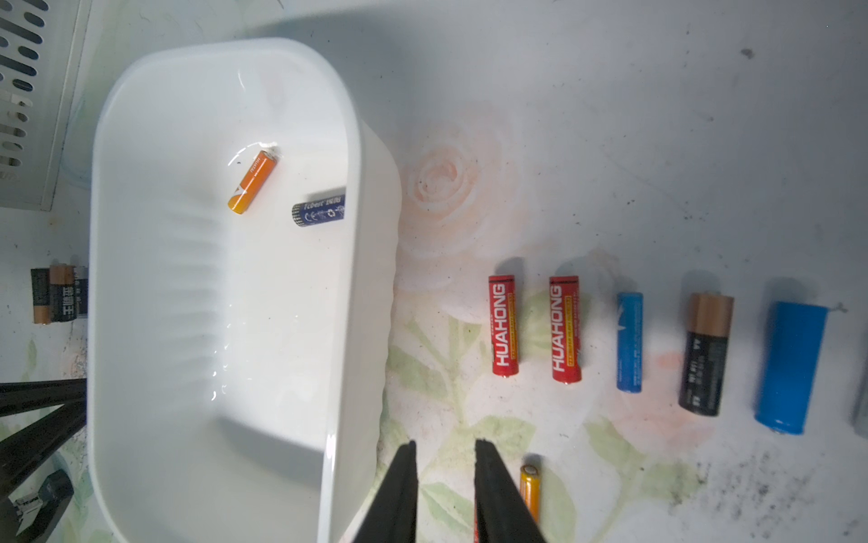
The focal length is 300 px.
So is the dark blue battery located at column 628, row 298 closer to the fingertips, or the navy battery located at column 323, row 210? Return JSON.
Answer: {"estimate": "dark blue battery"}
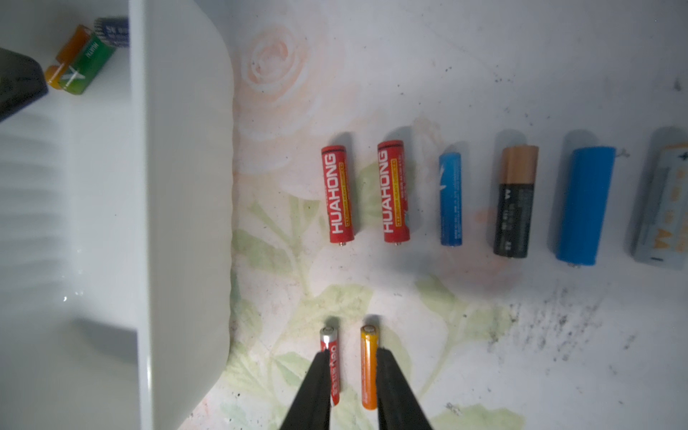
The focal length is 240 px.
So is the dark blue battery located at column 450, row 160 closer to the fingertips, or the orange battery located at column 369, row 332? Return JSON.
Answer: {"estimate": "orange battery"}
